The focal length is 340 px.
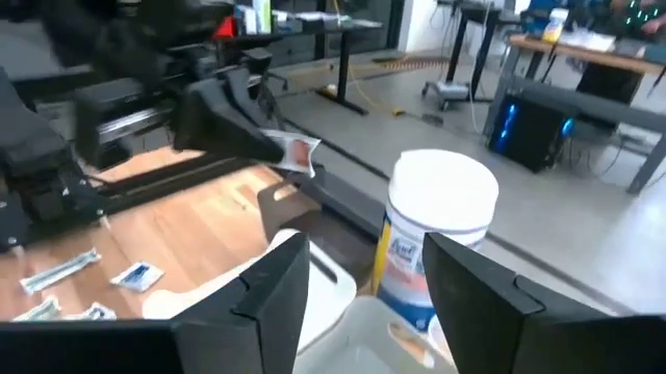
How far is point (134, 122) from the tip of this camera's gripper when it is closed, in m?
0.182

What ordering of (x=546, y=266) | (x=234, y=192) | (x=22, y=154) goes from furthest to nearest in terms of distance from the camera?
1. (x=546, y=266)
2. (x=234, y=192)
3. (x=22, y=154)

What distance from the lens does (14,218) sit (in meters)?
0.488

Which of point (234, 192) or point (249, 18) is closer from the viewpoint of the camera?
point (234, 192)

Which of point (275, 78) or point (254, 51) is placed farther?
point (275, 78)

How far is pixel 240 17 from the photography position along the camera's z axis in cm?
230.7

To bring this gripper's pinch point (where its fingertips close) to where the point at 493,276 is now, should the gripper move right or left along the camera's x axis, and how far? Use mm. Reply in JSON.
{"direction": "right", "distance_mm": 23}

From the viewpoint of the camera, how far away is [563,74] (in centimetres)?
309.2

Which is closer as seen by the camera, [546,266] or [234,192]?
[234,192]

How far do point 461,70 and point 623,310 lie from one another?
339.5 cm

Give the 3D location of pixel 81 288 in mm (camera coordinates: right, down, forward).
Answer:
(-342, 134, 440)

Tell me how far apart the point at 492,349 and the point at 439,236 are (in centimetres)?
3.8

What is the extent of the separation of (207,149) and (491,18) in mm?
3742

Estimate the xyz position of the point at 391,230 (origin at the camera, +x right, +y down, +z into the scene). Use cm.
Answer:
(5.3, 4.5, 35.1)

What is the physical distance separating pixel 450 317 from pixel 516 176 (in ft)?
9.073

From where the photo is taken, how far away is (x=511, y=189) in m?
2.354

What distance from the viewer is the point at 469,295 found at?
0.249ft

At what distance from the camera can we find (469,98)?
3521mm

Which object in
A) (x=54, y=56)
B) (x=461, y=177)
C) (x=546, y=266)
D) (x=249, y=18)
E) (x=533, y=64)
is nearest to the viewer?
(x=54, y=56)

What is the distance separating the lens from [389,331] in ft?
1.193

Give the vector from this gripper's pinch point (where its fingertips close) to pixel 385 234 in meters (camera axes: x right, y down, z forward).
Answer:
(0.038, 0.033, 0.256)

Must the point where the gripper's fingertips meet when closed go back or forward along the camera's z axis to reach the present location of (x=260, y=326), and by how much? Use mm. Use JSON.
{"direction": "back", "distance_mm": 50}

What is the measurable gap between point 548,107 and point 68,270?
110.59 inches

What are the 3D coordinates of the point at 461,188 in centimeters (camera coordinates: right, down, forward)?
(11.6, 0.2, 32.2)

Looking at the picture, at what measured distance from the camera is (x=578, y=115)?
7.880 feet

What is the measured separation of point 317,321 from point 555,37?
10.012ft

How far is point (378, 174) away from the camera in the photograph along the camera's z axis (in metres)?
2.462
